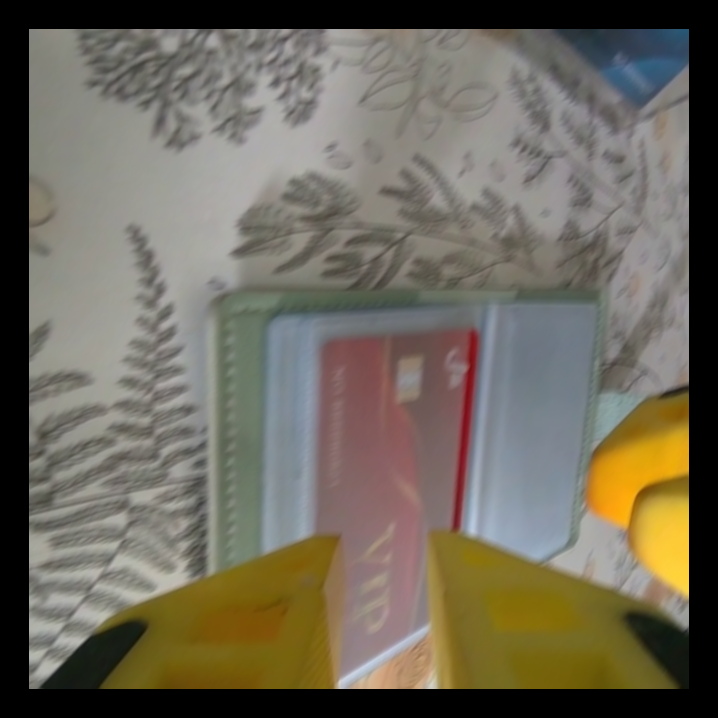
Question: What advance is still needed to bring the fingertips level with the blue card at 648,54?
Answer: 12.0 centimeters

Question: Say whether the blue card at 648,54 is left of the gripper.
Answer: No

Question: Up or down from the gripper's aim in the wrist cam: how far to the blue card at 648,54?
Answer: 8.5 centimeters up

